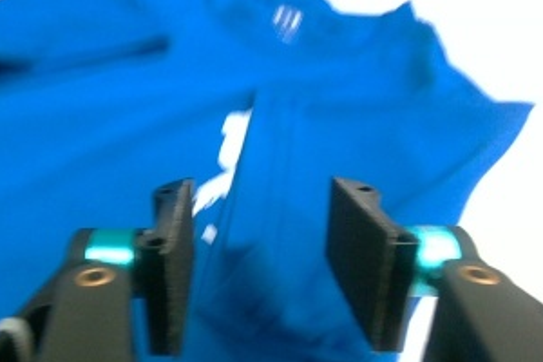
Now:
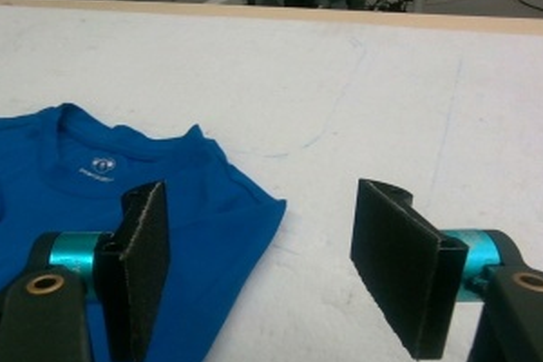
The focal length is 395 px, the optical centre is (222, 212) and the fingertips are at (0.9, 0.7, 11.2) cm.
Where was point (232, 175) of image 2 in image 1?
[449, 64]
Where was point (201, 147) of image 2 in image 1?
[413, 27]
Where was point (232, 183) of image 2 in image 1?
[449, 73]
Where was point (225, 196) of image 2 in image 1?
[437, 86]
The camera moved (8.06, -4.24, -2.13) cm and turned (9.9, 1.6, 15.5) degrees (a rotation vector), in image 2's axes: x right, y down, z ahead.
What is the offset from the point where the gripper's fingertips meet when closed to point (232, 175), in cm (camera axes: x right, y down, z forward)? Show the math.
In image 1: (449, 64)
Lens distortion: small
With the camera's turn undone = (449, 64) rotated by (-9.9, -1.6, -15.5) degrees = (387, 90)
Disparity in x = 387 - 232 = 155 px
Pixels from centre = 387 - 222 = 165 px
Depth = (focal length × move right - pixels from centre × move ahead) / disparity = (395 × 8.06 - 165 × (-2.13)) / 155 = (3183.7 - (-351.45)) / 155 = 3535.15 / 155 = 22.8 cm
Right of the camera = (x - centre x) × depth / focal length = (232 - 222) × 22.8 / 395 = 0.6 cm
Down from the camera = (y - centre y) × depth / focal length = (175 - 212) × 22.8 / 395 = -2.1 cm
From the fingertips = (right, down, depth) - fingertips = (0.6, -2.1, 22.8) - (0.9, 0.7, 11.2) = (-0.3, -2.8, 11.6) cm
Between the fingers? no
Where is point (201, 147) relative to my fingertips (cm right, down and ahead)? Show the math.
In image 1: (413, 27)
Lens distortion: small
With the camera's turn undone = (413, 27) rotated by (-9.9, -1.6, -15.5) degrees = (344, 67)
Disparity in x = 344 - 201 = 143 px
Pixels from centre = 344 - 222 = 122 px
Depth = (focal length × move right - pixels from centre × move ahead) / disparity = (395 × 8.06 - 122 × (-2.13)) / 143 = (3183.7 - (-259.86)) / 143 = 3443.56 / 143 = 24.1 cm
Right of the camera = (x - centre x) × depth / focal length = (201 - 222) × 24.1 / 395 = -1.3 cm
Down from the camera = (y - centre y) × depth / focal length = (147 - 212) × 24.1 / 395 = -4.0 cm
From the fingertips = (right, down, depth) - fingertips = (-1.3, -4.0, 24.1) - (0.9, 0.7, 11.2) = (-2.2, -4.7, 12.9) cm
Between the fingers? no
